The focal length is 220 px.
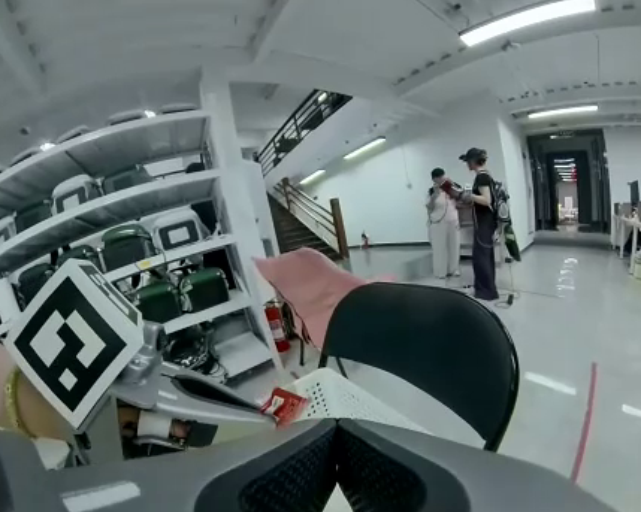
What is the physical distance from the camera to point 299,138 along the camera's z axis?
5463 mm

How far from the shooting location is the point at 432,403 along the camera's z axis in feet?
2.997

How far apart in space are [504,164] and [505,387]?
13.167ft

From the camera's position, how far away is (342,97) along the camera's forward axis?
403.9cm

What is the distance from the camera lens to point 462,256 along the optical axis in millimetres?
3584

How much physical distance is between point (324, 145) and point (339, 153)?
54.1 centimetres

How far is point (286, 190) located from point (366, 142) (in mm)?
2391

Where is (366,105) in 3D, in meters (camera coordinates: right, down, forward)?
(0.724, -2.580, 3.590)

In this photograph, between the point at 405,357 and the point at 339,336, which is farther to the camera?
the point at 339,336

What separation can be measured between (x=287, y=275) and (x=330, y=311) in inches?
10.99

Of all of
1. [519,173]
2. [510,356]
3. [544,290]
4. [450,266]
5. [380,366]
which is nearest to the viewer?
[510,356]

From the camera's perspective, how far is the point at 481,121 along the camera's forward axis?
297.5cm

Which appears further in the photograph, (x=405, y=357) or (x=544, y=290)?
(x=544, y=290)

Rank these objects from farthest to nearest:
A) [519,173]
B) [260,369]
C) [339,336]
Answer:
1. [519,173]
2. [260,369]
3. [339,336]

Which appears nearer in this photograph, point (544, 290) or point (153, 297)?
point (153, 297)

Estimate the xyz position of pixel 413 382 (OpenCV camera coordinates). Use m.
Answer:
(0.166, 0.223, 0.341)

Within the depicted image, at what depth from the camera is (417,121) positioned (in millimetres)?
3859

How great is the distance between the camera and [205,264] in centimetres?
206.4

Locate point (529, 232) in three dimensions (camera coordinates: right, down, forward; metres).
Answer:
(4.215, -0.716, 3.635)

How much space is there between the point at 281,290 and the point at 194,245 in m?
0.613

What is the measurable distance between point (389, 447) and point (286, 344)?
75.52 inches

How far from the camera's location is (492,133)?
2.895 meters

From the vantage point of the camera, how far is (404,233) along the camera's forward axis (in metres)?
4.637
